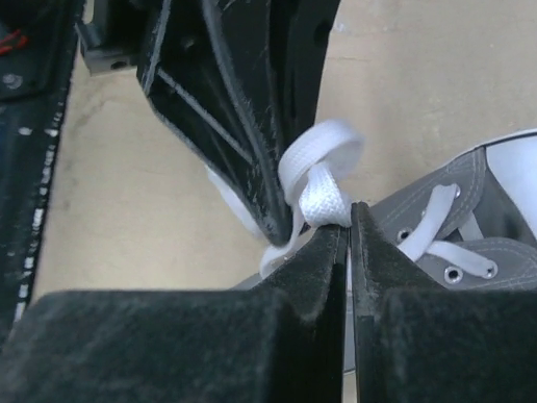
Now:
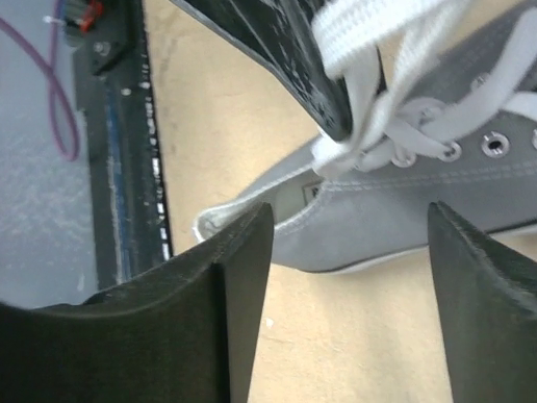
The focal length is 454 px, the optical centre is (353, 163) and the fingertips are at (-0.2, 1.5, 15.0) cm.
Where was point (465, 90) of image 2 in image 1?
[395, 238]
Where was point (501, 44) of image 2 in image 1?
[419, 207]
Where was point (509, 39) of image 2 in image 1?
[427, 205]
